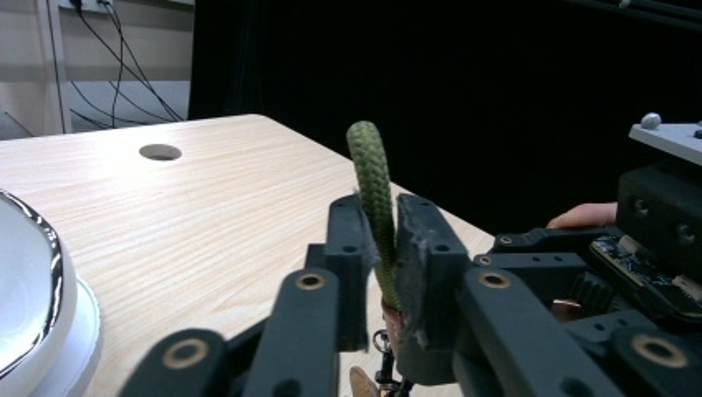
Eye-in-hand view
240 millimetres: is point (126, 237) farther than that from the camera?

yes

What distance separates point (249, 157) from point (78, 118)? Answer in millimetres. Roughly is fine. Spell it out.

one thousand six hundred thirty-five millimetres

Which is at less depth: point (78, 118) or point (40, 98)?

point (40, 98)

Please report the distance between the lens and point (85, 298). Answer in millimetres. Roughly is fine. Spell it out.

two hundred thirty-seven millimetres

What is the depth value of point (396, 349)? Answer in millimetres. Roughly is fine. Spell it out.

one hundred thirty-three millimetres

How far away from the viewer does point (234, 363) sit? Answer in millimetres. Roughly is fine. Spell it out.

sixty-two millimetres

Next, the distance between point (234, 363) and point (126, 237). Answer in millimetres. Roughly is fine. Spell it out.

three hundred seven millimetres

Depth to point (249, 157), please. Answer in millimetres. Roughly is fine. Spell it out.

five hundred six millimetres

